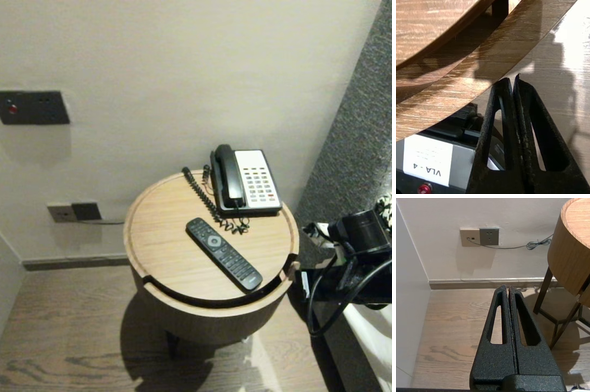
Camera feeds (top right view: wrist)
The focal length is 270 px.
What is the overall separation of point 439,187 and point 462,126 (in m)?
0.14

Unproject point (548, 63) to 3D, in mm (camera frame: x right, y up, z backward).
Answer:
(128, 77, -623)

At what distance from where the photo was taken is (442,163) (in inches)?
22.44

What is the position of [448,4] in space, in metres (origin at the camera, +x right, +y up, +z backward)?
(-0.018, 0.036, -0.103)

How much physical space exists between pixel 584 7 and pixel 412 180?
21.19 inches

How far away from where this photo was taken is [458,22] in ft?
0.35

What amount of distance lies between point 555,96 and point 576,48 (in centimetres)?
12.0

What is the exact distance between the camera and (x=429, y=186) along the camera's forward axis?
1.916 feet

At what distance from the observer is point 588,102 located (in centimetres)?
62.0

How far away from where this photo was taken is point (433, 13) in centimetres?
10.5

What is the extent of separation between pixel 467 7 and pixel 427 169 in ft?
1.76

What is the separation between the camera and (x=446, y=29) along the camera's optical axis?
10.6 centimetres

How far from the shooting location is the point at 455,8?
0.10 metres

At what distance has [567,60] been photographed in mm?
610

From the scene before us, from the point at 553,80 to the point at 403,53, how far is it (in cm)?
54.5

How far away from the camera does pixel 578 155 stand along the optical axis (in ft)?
2.23

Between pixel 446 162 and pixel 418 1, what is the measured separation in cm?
49.9

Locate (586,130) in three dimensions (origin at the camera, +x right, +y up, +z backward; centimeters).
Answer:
(22.8, -8.1, -65.8)
